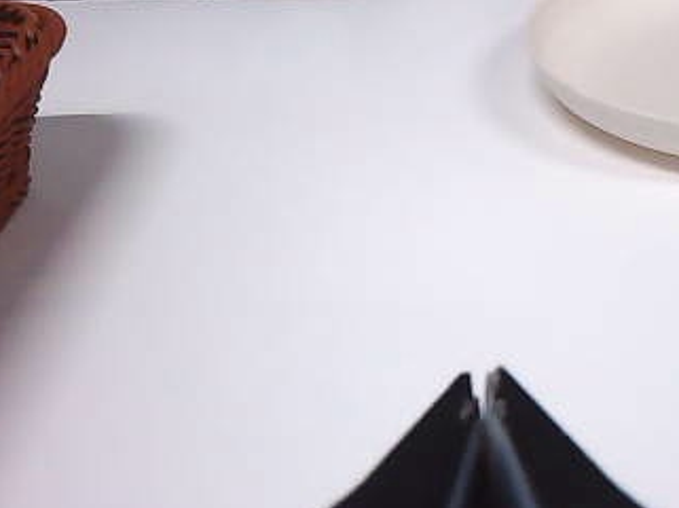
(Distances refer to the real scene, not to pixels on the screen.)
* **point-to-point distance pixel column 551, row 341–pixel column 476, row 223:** 0.072 metres.
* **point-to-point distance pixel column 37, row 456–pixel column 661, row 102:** 0.280 metres.
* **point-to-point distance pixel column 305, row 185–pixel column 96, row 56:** 0.193 metres.
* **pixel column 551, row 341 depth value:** 0.296 metres.
